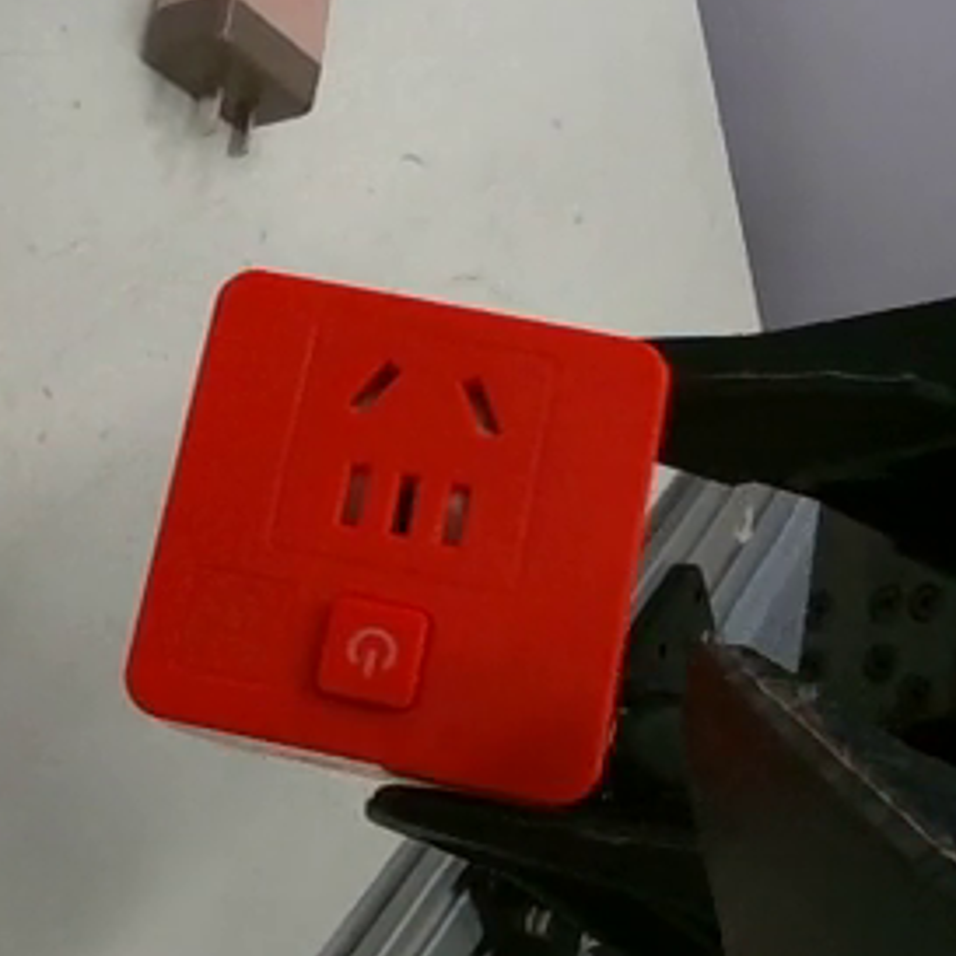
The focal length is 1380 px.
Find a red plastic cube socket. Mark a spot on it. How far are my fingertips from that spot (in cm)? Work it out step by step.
Where the fingertips would meet: at (302, 672), depth ≈ 14.9 cm
Red plastic cube socket: at (390, 583), depth ≈ 16.7 cm
Forward = object depth - fingertip depth = 16.7 - 14.9 = 1.8 cm
Right of the fingertips ≈ 1.0 cm
Down from the fingertips ≈ -0.9 cm
Distance = sqrt(forward^2 + right^2 + down^2) = sqrt(1.8^2 + 1.0^2 + (-0.9)^2) = 2.2 cm
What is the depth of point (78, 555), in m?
0.333
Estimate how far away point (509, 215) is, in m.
0.486
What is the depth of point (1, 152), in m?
0.311
